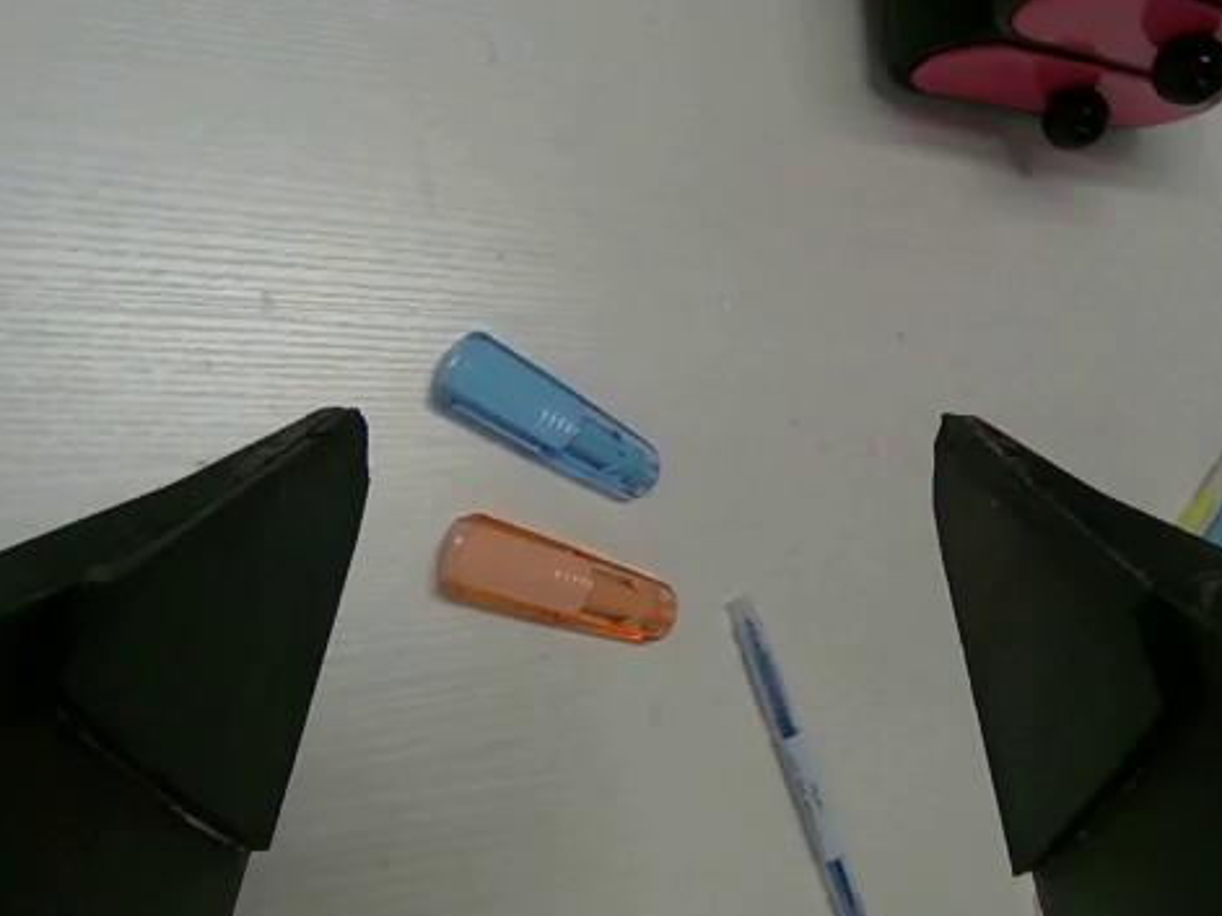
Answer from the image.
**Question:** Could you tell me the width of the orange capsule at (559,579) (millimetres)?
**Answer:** 27

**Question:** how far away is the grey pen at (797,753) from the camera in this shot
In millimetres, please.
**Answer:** 375

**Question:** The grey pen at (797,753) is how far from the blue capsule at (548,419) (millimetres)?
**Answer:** 158

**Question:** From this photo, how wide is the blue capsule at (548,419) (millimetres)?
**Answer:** 28

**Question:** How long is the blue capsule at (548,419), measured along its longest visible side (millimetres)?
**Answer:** 87

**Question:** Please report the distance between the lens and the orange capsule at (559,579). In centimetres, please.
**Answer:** 33.6

